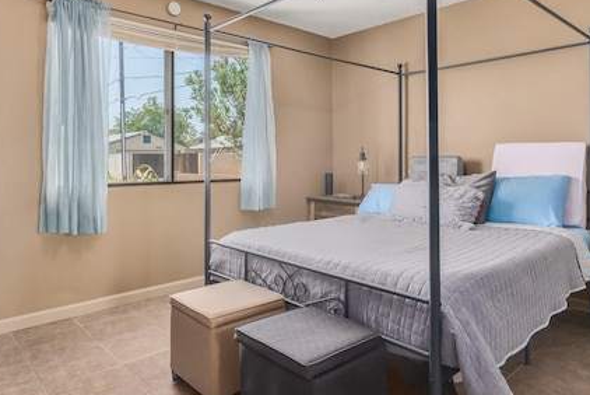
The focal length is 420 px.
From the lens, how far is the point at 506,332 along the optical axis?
5.88 feet

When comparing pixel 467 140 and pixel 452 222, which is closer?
pixel 452 222

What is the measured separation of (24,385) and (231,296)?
1157 millimetres

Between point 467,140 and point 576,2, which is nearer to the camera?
point 576,2

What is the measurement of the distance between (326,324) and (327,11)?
3224 mm

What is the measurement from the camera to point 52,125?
2878 millimetres

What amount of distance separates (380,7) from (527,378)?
10.4ft

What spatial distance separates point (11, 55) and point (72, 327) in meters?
1.88

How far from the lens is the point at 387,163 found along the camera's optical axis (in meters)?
4.38

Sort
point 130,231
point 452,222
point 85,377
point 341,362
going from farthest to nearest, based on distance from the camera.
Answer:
1. point 130,231
2. point 452,222
3. point 85,377
4. point 341,362

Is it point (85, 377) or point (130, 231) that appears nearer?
point (85, 377)

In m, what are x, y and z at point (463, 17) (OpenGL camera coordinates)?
(1.51, 1.62, -3.68)

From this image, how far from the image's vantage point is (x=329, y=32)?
15.4 ft

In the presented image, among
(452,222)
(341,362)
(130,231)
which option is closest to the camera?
(341,362)

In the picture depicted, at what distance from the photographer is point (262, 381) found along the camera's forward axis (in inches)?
64.7

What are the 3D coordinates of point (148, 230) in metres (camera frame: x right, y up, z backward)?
(-1.20, -0.26, -3.51)

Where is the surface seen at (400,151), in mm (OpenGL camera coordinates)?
(1050, 462, -4179)

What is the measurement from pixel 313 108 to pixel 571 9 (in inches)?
98.4

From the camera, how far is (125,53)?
3407mm

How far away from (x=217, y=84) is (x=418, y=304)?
10.2 feet

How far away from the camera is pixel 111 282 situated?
332 centimetres

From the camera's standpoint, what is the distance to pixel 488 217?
3.05m

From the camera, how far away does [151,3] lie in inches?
132
